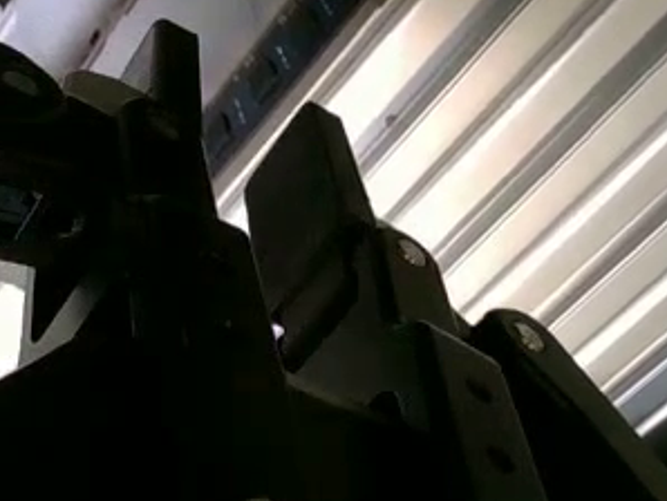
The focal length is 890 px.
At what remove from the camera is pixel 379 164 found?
0.240m

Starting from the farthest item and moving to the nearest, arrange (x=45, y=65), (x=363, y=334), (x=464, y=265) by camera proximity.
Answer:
1. (x=464, y=265)
2. (x=45, y=65)
3. (x=363, y=334)

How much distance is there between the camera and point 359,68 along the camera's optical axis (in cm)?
22.3

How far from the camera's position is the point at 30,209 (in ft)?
0.340

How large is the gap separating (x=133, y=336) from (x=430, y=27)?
15.7 cm

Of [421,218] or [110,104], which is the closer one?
[110,104]

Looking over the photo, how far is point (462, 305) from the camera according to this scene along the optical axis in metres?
0.272

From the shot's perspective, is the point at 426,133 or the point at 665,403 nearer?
the point at 426,133

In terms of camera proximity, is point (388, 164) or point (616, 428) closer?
point (616, 428)

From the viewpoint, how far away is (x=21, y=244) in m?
0.107

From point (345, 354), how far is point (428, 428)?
0.99 inches

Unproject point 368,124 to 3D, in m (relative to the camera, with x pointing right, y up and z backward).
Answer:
(0.009, 0.033, -0.232)

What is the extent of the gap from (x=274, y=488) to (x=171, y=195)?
0.041 metres

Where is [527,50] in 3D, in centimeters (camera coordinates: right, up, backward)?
(4.8, 5.0, -22.7)

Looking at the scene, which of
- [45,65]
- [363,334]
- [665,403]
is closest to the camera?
[363,334]

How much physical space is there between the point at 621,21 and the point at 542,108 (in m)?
0.028

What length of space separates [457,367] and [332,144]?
5.7 centimetres

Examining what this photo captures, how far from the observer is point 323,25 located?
0.187 meters

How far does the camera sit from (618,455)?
0.103 m

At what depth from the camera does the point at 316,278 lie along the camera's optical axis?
128 millimetres

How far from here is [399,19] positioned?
0.217 meters

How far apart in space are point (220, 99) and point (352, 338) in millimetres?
114

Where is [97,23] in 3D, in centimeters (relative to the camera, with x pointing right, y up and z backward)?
(-5.5, 5.3, -20.0)
